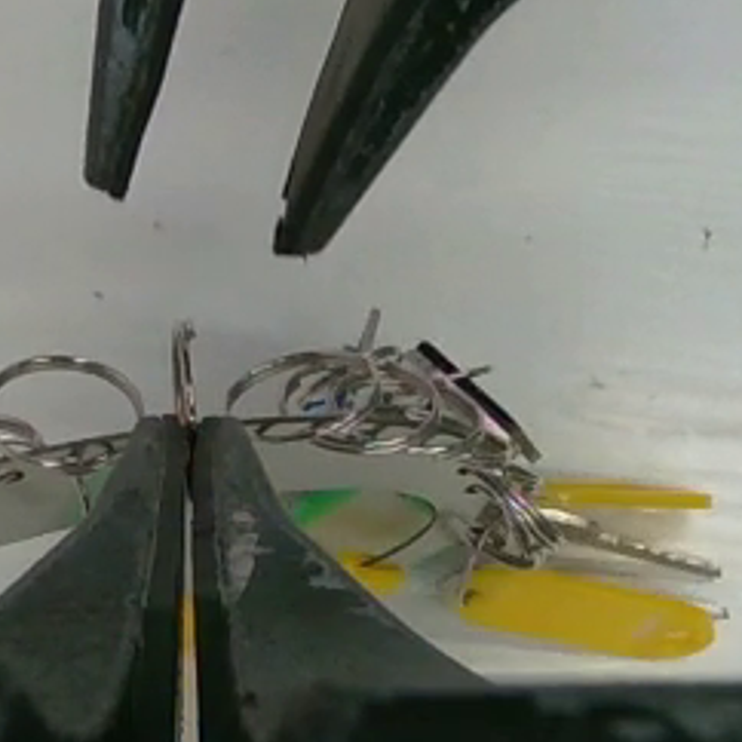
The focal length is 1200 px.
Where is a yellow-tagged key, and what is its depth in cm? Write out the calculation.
Location: (602, 617)
Endpoints: (468, 590), (712, 639)
Span in pixels = √((712 − 468)² + (639 − 590)²) = 249 px
Physical span ≈ 4.5 cm
Depth = focal length × physical span / span in pixels = 1200 × 4.5 / 249 = 21.7 cm
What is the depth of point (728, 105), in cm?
25.7
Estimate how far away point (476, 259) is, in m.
0.254
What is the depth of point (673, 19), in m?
0.266
